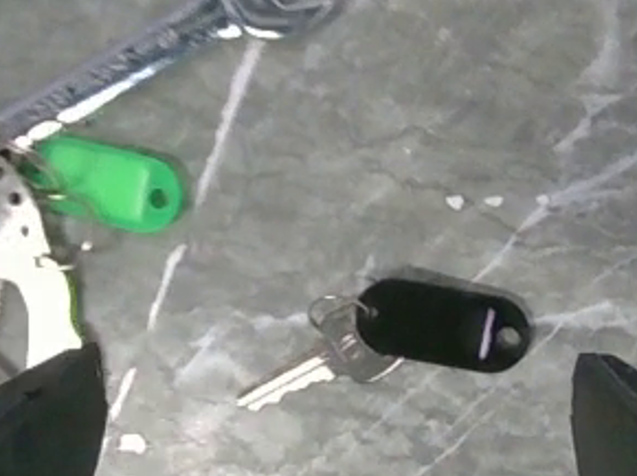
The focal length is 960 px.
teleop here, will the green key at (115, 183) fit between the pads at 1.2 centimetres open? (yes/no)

No

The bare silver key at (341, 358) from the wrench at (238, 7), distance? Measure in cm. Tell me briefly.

About 10.4 centimetres, straight-line.

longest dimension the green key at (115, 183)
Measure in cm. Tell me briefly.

Somewhere around 4.3 centimetres.

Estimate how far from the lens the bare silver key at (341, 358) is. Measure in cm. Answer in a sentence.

That's 27.5 centimetres.

